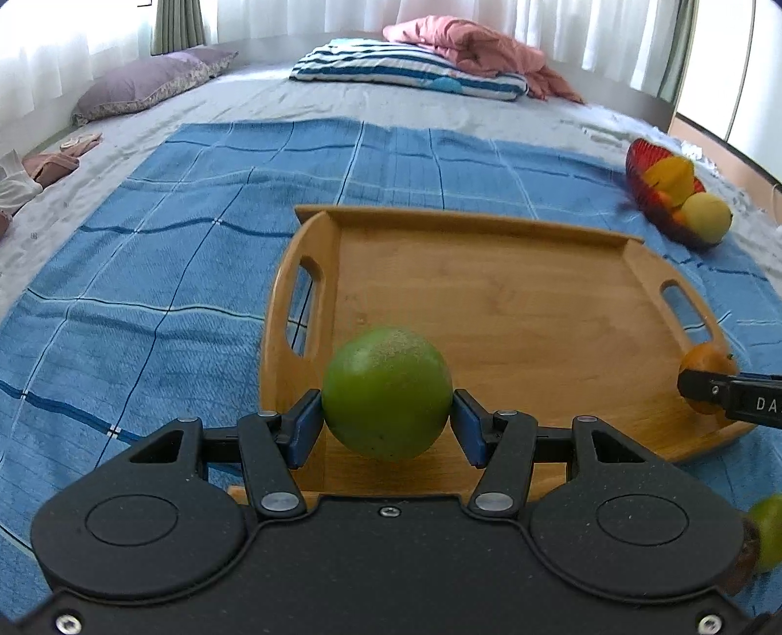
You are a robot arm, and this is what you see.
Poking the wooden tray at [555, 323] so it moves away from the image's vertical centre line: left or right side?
left

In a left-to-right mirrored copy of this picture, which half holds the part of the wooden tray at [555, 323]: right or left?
left

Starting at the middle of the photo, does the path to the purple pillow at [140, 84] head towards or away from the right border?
away from

